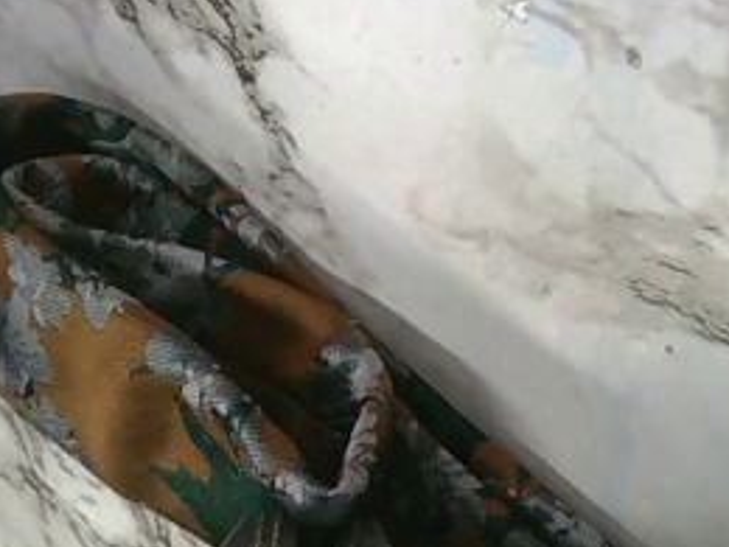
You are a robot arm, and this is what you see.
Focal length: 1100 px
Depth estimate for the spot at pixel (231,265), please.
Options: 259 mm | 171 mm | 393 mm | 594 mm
171 mm
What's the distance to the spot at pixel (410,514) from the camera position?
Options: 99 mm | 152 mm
152 mm
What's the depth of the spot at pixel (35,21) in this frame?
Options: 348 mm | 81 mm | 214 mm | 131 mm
214 mm
